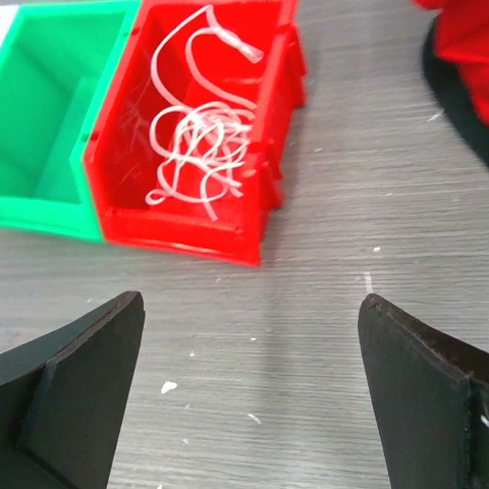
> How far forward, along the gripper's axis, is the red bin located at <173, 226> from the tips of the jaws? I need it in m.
0.120
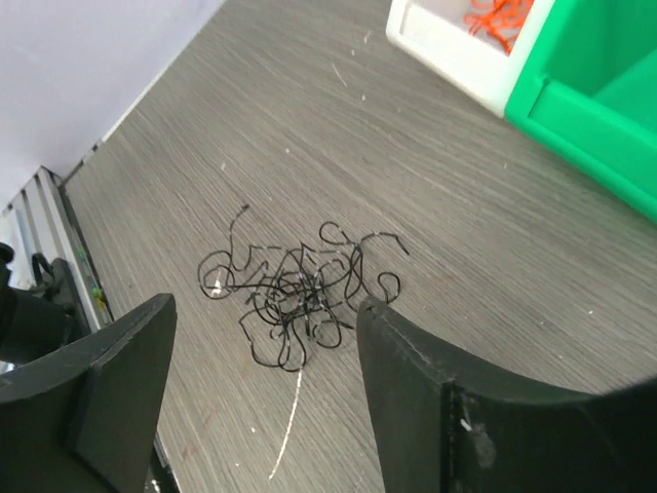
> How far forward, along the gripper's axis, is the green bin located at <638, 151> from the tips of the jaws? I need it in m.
0.071
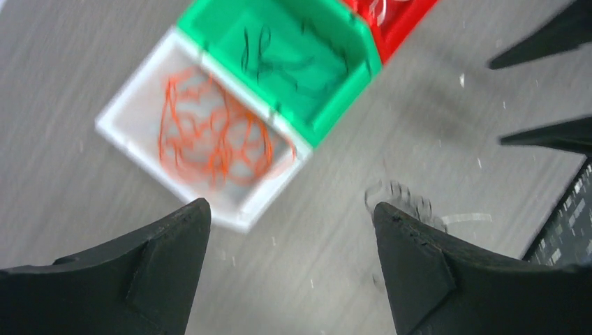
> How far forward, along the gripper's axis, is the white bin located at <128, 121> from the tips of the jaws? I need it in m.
0.143
